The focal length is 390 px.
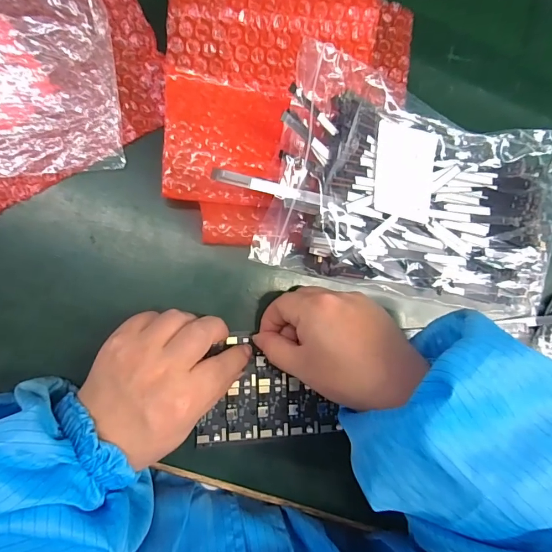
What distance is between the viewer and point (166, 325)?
242 millimetres

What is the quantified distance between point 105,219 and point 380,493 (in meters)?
0.238

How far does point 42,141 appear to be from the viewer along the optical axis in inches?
9.93

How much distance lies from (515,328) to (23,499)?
0.347 metres

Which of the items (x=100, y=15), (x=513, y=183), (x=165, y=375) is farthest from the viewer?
(x=513, y=183)

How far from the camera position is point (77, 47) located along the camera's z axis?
0.830ft

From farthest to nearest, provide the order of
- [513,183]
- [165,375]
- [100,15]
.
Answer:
[513,183], [100,15], [165,375]

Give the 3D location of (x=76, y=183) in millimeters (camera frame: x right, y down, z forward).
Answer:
(-140, -65, 261)

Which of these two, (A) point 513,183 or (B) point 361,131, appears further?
(A) point 513,183

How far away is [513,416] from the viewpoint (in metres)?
0.198

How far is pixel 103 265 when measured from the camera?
0.884 feet

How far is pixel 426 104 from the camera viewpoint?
312mm

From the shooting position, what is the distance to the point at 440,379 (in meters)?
0.190

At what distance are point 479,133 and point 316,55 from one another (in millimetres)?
148

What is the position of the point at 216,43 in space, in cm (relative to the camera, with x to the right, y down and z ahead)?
(-4.1, -15.8, 25.9)

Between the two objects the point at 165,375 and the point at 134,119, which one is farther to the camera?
the point at 134,119

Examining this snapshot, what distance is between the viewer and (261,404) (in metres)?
0.287

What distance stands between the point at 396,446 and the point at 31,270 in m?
0.246

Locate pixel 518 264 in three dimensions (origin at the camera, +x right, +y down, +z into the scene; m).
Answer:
(0.182, -0.009, 0.312)

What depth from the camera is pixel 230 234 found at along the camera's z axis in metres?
0.267

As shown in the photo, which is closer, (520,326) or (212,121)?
(212,121)

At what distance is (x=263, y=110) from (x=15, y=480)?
261 millimetres

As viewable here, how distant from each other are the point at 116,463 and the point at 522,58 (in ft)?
1.412
